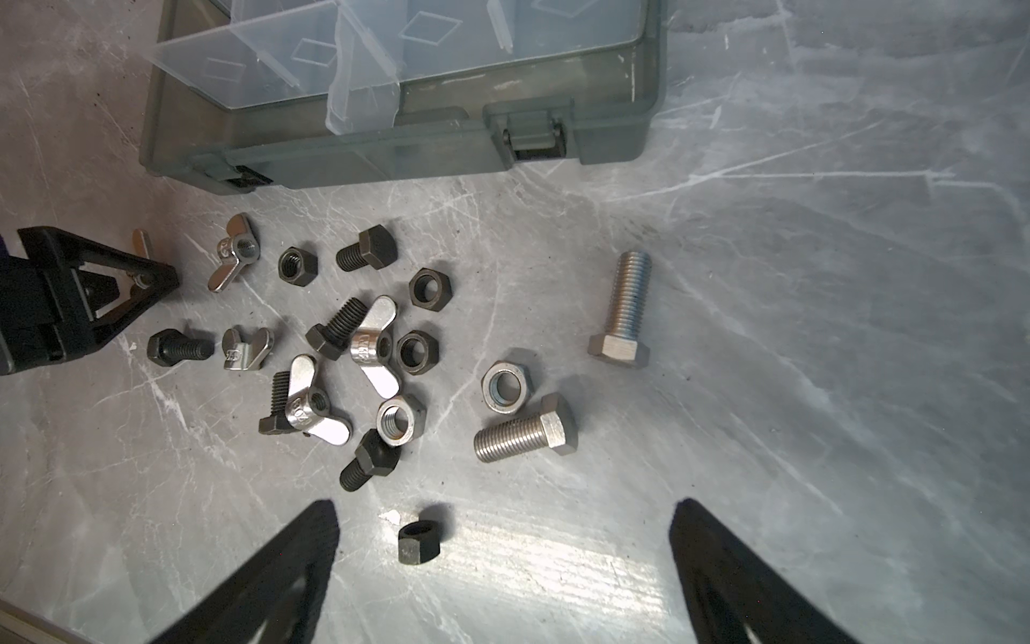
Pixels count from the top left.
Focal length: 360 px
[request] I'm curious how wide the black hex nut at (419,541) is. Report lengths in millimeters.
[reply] 21 mm
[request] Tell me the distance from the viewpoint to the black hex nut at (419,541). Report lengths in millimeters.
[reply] 176 mm
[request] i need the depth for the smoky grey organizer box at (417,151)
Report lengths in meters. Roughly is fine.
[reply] 0.18 m
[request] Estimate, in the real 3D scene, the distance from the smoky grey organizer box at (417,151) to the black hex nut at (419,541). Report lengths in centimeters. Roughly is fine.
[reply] 18 cm
